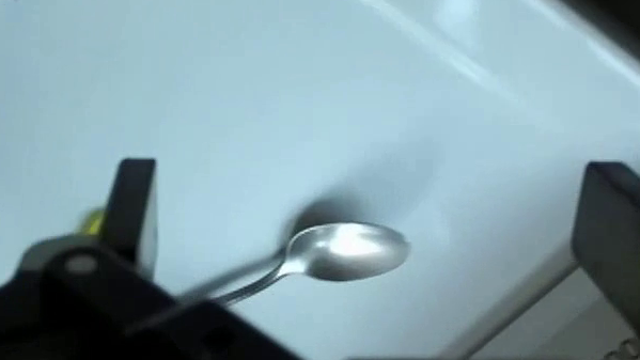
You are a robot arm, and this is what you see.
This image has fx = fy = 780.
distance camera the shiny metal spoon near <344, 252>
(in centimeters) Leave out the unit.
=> 33.4
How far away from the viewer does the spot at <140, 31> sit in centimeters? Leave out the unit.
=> 27.7
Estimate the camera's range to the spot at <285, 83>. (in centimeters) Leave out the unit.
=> 29.7
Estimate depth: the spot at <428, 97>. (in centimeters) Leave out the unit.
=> 30.9
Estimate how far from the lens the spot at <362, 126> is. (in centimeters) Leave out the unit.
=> 31.3
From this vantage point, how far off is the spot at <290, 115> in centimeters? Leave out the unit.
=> 30.6
